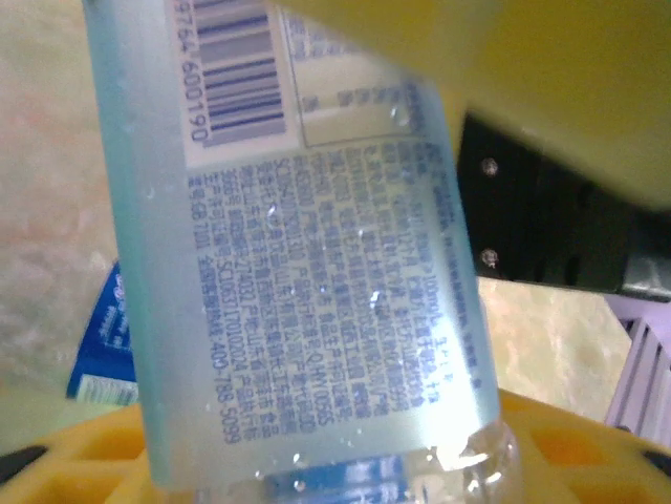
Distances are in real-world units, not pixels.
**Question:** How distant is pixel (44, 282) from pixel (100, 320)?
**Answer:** 67 millimeters

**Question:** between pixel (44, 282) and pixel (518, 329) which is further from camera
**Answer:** Pixel (518, 329)

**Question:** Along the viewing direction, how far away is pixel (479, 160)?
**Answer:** 117 millimeters

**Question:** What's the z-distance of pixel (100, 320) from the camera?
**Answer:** 146 millimeters

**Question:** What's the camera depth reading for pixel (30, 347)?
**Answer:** 177 millimeters

